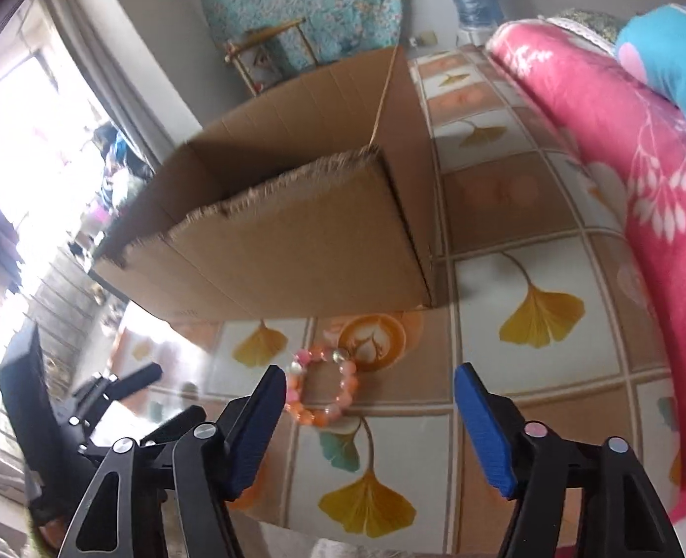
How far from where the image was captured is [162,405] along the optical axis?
0.767ft

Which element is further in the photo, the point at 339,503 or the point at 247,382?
the point at 247,382

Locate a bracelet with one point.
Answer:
[322, 385]

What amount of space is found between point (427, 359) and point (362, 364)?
0.131ft

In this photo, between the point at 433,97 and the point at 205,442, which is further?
the point at 433,97

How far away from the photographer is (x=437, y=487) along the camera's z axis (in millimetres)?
119

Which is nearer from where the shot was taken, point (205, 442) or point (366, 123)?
point (205, 442)

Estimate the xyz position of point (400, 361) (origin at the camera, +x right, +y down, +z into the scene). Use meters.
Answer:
(0.033, 0.048, 0.170)

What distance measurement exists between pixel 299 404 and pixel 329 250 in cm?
9.6

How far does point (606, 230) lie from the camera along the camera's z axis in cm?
14.7

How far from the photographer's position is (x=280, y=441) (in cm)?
16.9

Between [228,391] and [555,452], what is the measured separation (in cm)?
21.5

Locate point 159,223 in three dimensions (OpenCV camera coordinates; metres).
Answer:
(-0.218, -0.067, 0.310)

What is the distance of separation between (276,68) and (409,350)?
1.946 metres

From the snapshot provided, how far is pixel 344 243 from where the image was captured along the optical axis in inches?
5.64

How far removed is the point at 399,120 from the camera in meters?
0.144

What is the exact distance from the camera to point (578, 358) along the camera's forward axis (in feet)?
0.389

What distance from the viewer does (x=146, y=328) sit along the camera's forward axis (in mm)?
322
